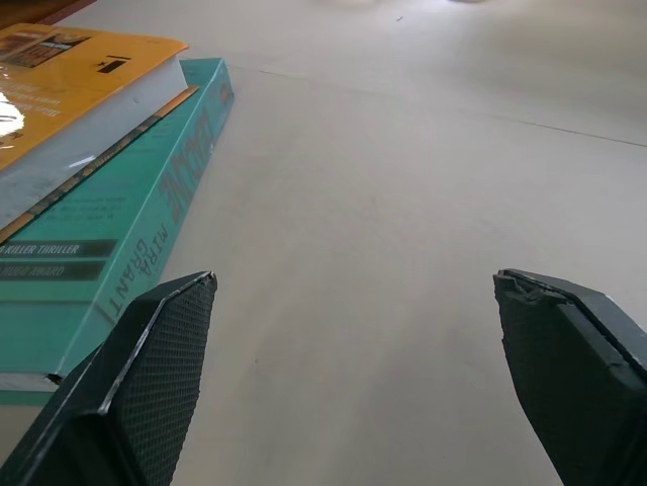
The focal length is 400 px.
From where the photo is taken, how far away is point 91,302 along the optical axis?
149mm

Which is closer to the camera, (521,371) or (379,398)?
(521,371)

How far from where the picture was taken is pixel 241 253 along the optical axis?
0.621 ft

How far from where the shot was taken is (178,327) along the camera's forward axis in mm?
77

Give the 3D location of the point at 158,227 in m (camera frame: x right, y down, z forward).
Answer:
(-0.078, -0.008, 0.193)

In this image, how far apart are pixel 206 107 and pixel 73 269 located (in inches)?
5.59

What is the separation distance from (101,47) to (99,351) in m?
0.25

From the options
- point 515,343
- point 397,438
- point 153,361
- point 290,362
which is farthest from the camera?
point 290,362

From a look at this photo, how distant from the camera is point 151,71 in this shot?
0.22m

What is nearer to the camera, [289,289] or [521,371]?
[521,371]

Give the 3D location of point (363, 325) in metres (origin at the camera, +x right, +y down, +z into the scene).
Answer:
(0.017, 0.032, 0.155)

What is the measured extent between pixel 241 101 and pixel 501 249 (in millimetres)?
211

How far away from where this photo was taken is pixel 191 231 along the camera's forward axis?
8.05 inches

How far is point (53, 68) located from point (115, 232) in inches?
5.33

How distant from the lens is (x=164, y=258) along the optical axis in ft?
0.64

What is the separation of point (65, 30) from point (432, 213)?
281mm

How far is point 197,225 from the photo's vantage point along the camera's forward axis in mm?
207

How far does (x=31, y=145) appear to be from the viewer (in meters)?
0.18

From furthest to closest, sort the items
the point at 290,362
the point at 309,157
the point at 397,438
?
the point at 309,157, the point at 290,362, the point at 397,438

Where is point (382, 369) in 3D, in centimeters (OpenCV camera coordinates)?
(2.3, 4.4, 14.0)

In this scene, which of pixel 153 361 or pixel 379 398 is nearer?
pixel 153 361

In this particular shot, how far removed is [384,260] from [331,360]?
5.3 centimetres

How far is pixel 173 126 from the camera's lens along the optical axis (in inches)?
9.04
